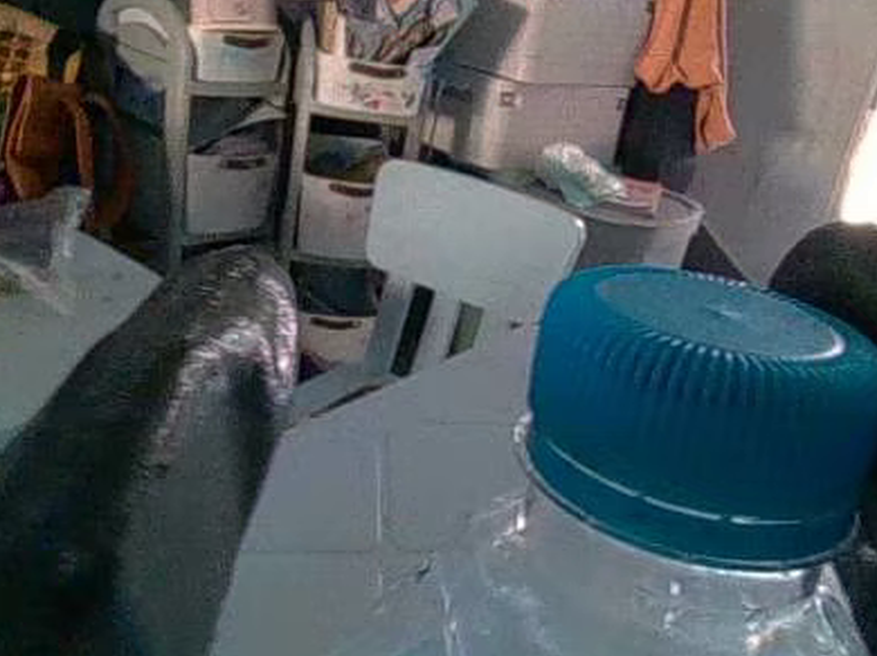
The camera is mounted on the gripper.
Q: How far should the jaws open to grab the blue cap @ <707, 410>, in cm?
A: 2.9 cm
Q: Camera-to-blue cap @ <707, 410> range, in cm?
A: 7.0 cm
